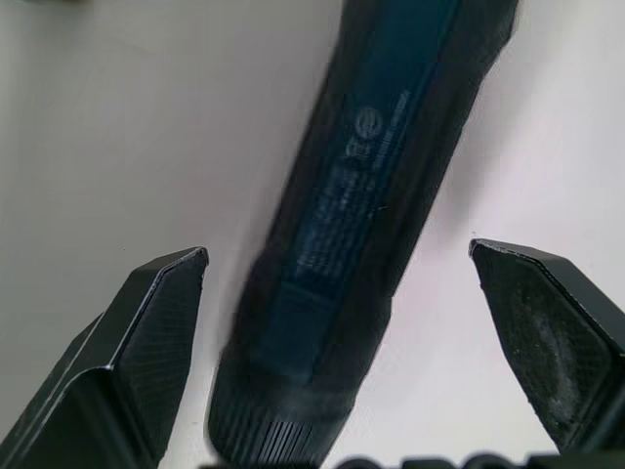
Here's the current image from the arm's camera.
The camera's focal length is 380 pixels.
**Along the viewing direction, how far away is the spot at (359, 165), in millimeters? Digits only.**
81

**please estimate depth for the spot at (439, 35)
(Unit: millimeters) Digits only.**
81

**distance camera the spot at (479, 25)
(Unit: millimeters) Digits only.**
87

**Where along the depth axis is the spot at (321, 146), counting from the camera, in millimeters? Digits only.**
84

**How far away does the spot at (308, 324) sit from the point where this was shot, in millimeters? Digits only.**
85

